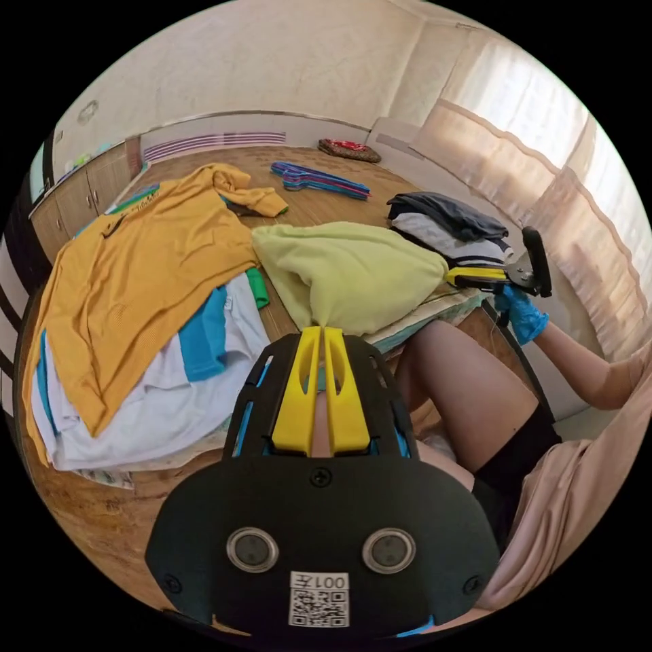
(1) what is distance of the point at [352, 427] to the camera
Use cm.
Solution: In camera coordinates, the point at [352, 427] has a depth of 6.7 centimetres.
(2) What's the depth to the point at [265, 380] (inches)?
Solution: Looking through the camera, the point at [265, 380] is about 3.3 inches away.
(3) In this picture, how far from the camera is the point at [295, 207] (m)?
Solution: The point at [295, 207] lies at roughly 0.492 metres from the camera.
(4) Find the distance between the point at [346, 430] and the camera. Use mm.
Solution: The point at [346, 430] has a depth from the camera of 66 millimetres.
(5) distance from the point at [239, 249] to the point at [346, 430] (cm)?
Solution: distance from the point at [239, 249] to the point at [346, 430] is roughly 34.3 centimetres
